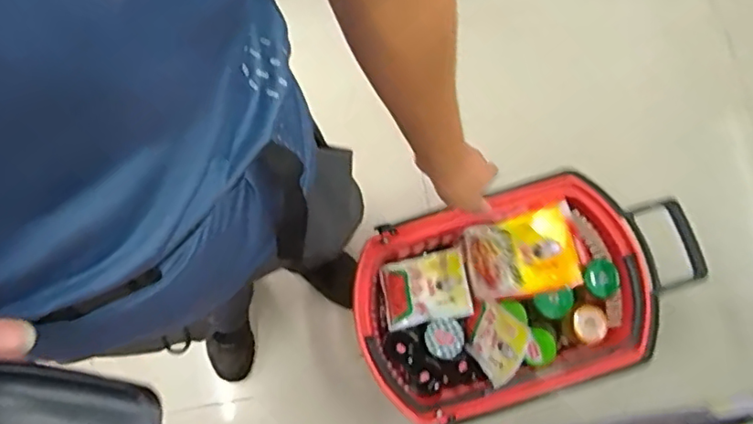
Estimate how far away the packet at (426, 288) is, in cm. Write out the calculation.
Edges: (383, 296), (467, 279)
True size ≈ 14.8 cm
Size in the image = √((467 − 383)² + (296 − 279)²) = 86 px
Focal length ≈ 590 px
Distance from the camera = focal length × true size ÷ size in the image = 590 × 14.8 ÷ 86 = 101.5 cm
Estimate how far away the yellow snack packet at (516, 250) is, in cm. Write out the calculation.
Edges: (468, 271), (575, 244)
True size ≈ 16.6 cm
Size in the image = √((575 − 468)² + (271 − 244)²) = 110 px
Distance from the camera = focal length × true size ÷ size in the image = 590 × 16.6 ÷ 110 = 89.0 cm
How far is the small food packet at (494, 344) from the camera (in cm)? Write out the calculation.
Edges: (467, 325), (520, 367)
True size ≈ 10.9 cm
Size in the image = √((520 − 467)² + (367 − 325)²) = 68 px
Distance from the camera = focal length × true size ÷ size in the image = 590 × 10.9 ÷ 68 = 94.6 cm
